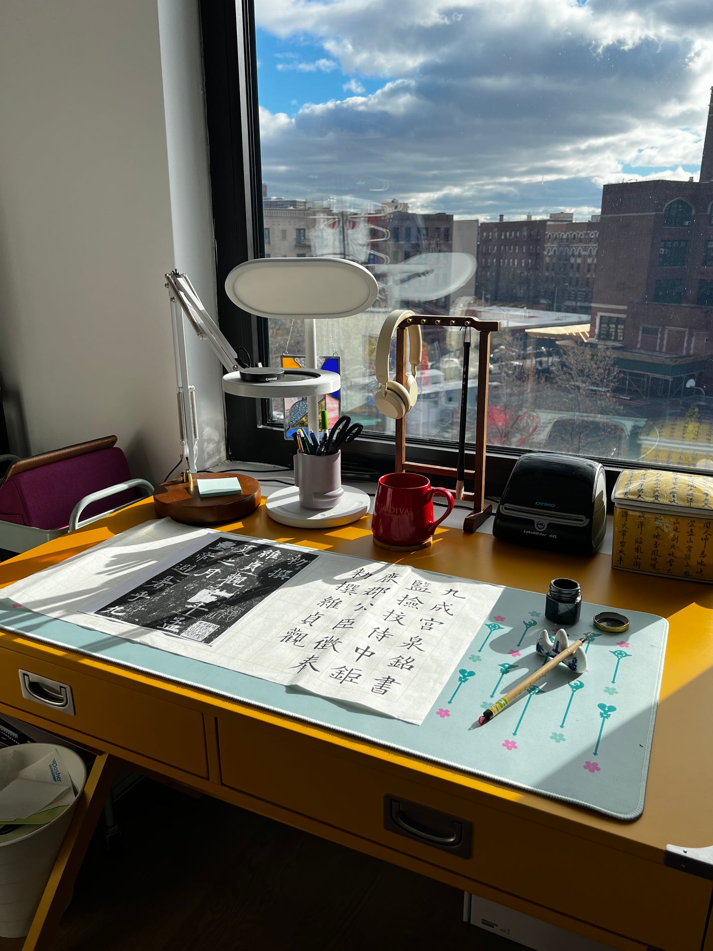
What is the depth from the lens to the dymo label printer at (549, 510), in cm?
117.5
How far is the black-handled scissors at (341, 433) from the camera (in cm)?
132.5
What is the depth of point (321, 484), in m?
1.323
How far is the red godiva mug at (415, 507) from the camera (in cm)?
117.8
